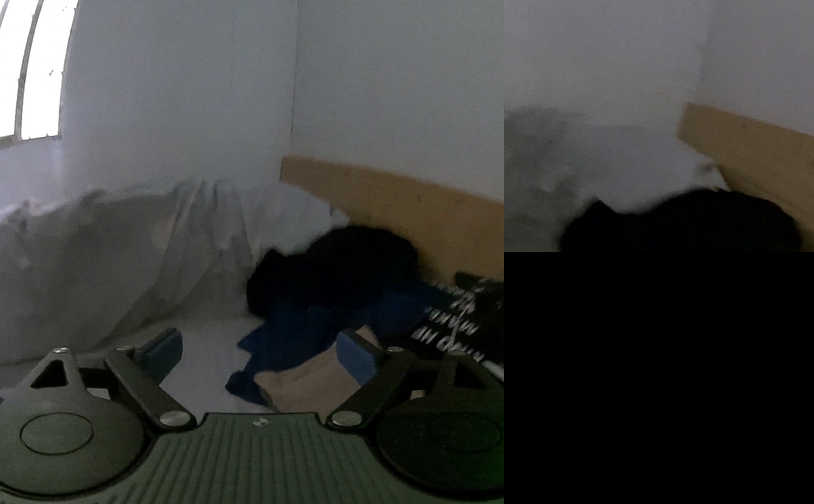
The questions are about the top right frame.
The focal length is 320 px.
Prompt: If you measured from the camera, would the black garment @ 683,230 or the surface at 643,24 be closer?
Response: the black garment @ 683,230

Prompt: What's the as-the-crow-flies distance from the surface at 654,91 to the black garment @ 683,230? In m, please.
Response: 0.828 m

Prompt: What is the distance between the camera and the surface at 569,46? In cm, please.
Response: 120.0 cm

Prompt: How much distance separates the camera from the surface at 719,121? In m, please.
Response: 1.097 m

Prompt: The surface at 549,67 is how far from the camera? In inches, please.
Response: 46.7 in

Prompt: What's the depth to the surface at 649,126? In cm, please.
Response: 133.6 cm

